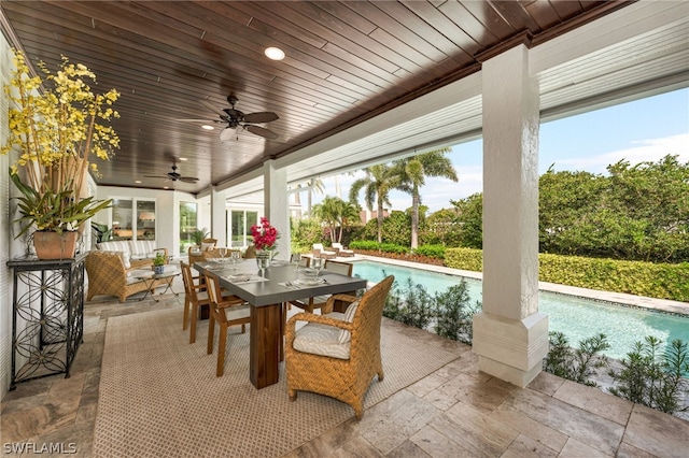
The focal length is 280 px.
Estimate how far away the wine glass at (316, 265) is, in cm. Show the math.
Edge pixels: (318, 256), (316, 277)
Physical size ~ 24.3 cm
Size in pixels = sqrt((318 - 316)**2 + (277 - 256)**2) = 21 px
Depth = focal length * physical size / size in pixels = 280 * 24.3 / 21 = 324.0 cm
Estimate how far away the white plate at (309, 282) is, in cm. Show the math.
Edge pixels: (292, 282), (325, 281)
Physical size ~ 30.9 cm
Size in pixels = sqrt((325 - 292)**2 + (282 - 281)**2) = 33 px
Depth = focal length * physical size / size in pixels = 280 * 30.9 / 33 = 262.2 cm
